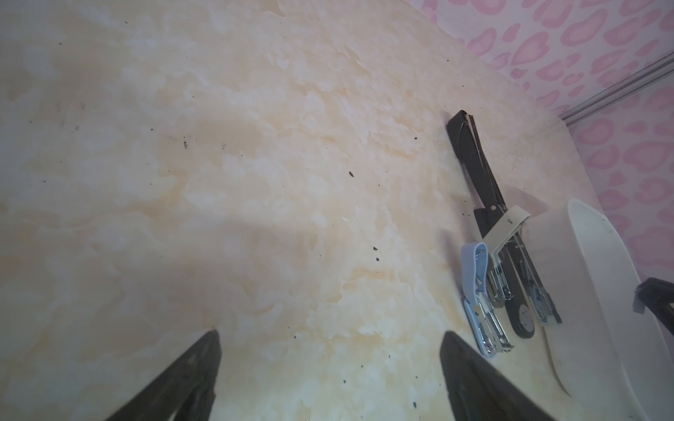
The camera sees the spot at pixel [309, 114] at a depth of 10 inches.
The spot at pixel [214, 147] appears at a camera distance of 7 inches.
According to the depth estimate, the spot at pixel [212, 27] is 9 inches from the camera.
